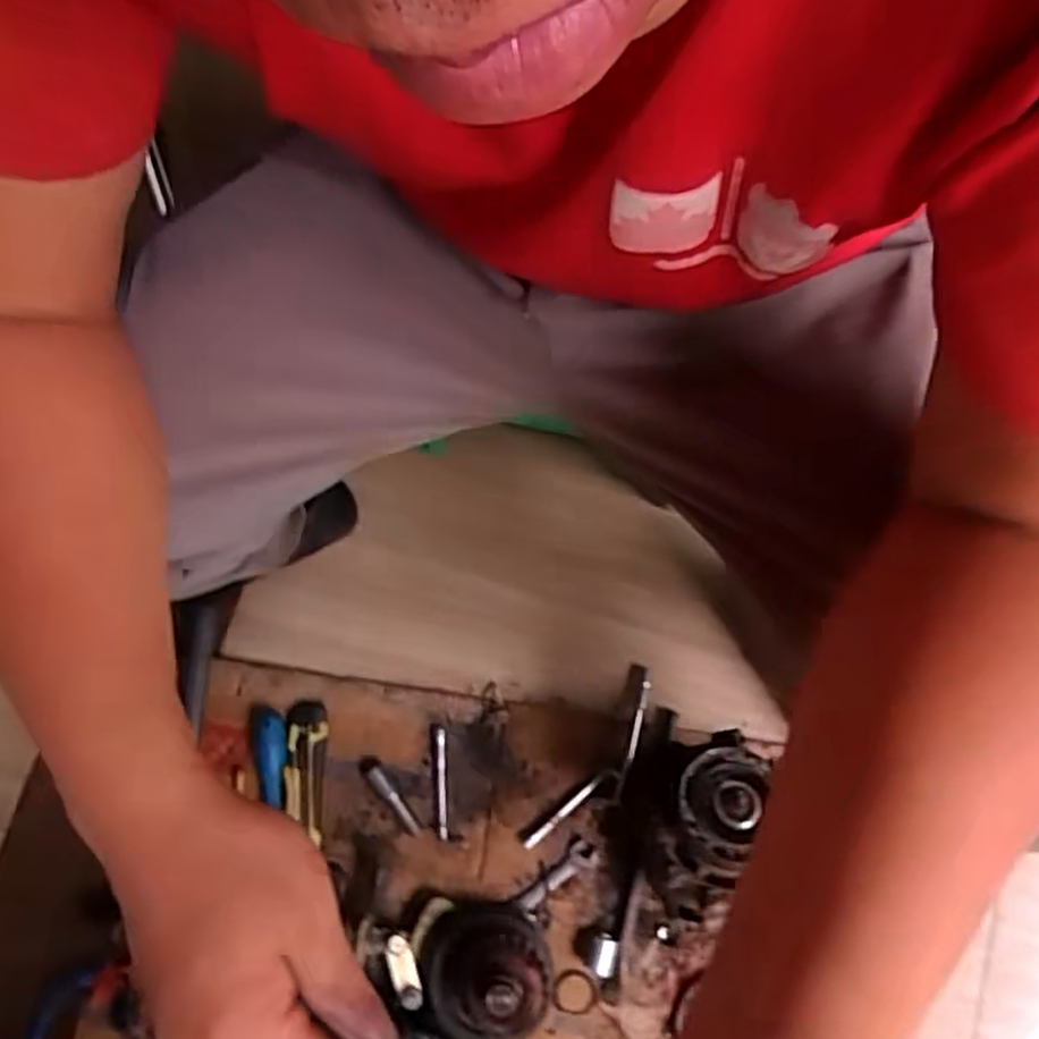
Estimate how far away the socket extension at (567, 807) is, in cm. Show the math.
Edges: (521, 844), (604, 776)
Actual span ~ 10.3 cm
Span in the image = sqrt((604 - 521)**2 + (844 - 776)**2) = 107 px
Focal length ~ 810 px
Distance = focal length * actual span / span in the image = 810 * 10.3 / 107 = 78.0 cm
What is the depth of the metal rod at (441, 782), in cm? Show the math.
Edges: (438, 724), (441, 840)
Actual span ~ 11.3 cm
Span in the image = sqrt((441 - 438)**2 + (840 - 724)**2) = 116 px
Distance = focal length * actual span / span in the image = 810 * 11.3 / 116 = 78.9 cm
